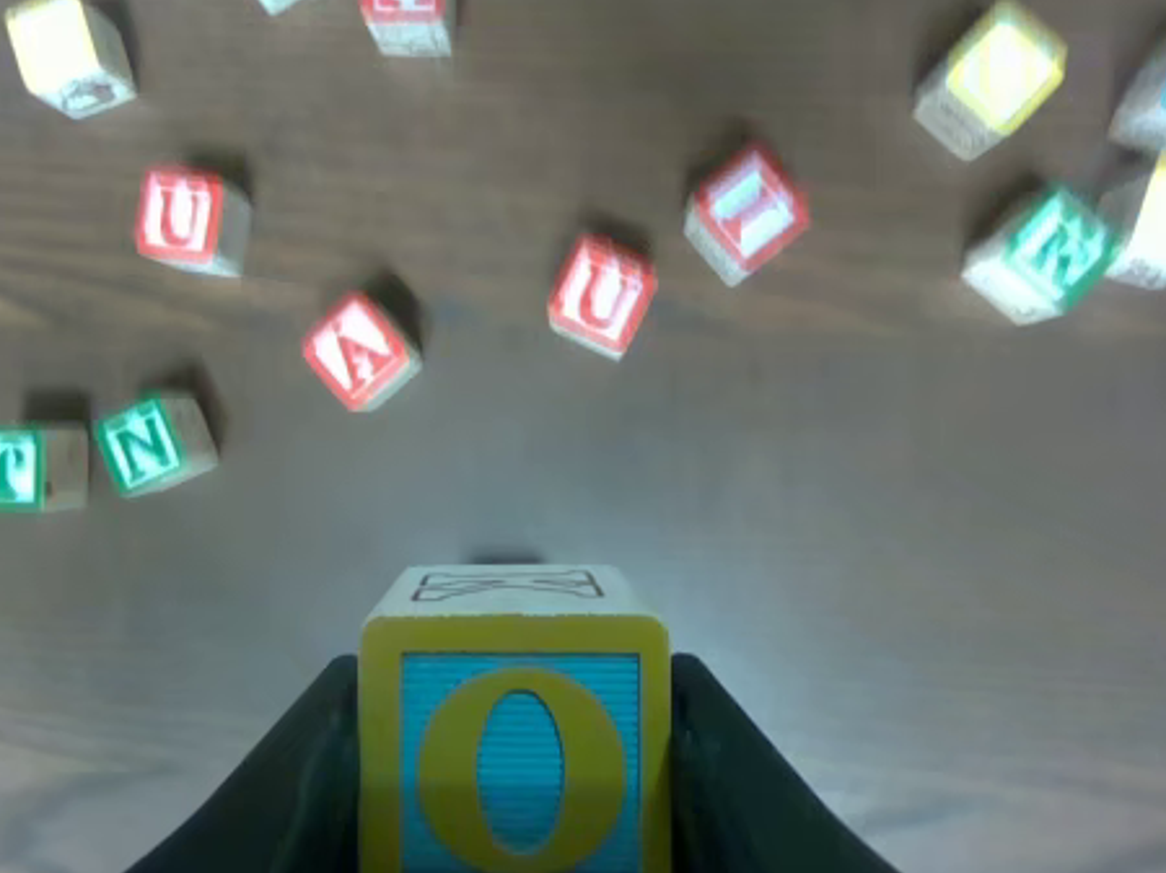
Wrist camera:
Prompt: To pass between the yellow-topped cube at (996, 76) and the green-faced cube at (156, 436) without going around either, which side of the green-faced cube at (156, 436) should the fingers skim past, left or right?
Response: Right

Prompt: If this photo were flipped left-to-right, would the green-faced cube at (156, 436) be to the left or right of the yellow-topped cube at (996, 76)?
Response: Right

